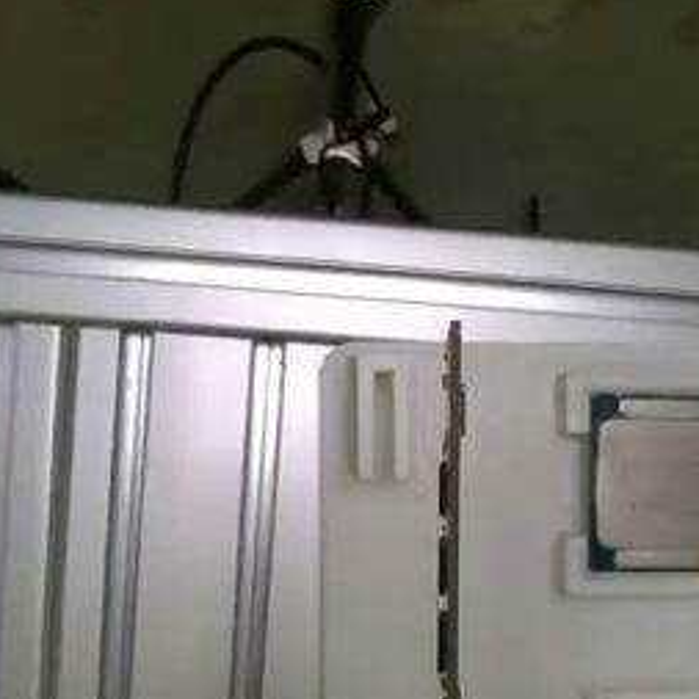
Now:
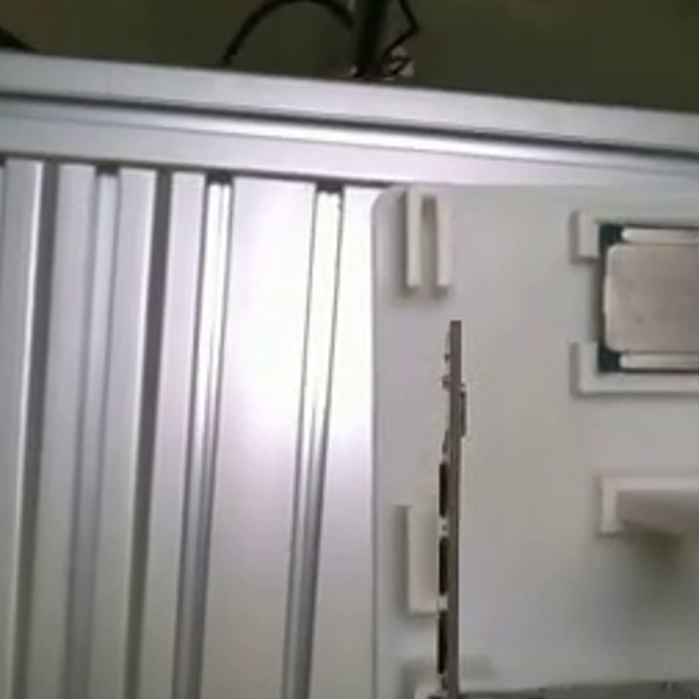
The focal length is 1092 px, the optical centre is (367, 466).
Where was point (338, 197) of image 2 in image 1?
[279, 351]
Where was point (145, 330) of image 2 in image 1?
[48, 514]
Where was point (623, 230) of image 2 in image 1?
[619, 401]
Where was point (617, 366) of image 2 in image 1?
[611, 564]
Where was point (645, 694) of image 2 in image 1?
out of view
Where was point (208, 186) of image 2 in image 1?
[124, 342]
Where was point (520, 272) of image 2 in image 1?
[495, 446]
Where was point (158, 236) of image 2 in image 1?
[63, 403]
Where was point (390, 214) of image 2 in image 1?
[339, 383]
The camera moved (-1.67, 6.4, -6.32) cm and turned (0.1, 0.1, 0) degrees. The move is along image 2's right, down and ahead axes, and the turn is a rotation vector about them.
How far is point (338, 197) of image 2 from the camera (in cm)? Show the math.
Same point in image 1: (279, 351)
Lens distortion: small
With the camera's turn undone = (279, 351) rotated by (-0.1, -0.1, 0) degrees = (277, 353)
Disparity in y = 353 - 197 = 156 px
Pixels from centre = 353 - 466 = -113 px
Depth = (focal length * move down - pixels from centre * move ahead) / disparity = (1092 * 6.4 - (-113) * (-6.32)) / 156 = (6988.8 - 714.16) / 156 = 6274.64 / 156 = 40.2 cm
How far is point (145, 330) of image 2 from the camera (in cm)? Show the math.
Same point in image 1: (48, 514)
Lens distortion: small
With the camera's turn undone = (48, 514) rotated by (-0.1, -0.1, 0) degrees = (46, 516)
Disparity in y = 516 - 330 = 186 px
Pixels from centre = 516 - 466 = 50 px
Depth = (focal length * move down - pixels from centre * move ahead) / disparity = (1092 * 6.4 - 50 * (-6.32)) / 186 = (6988.8 - (-316)) / 186 = 7304.8 / 186 = 39.3 cm
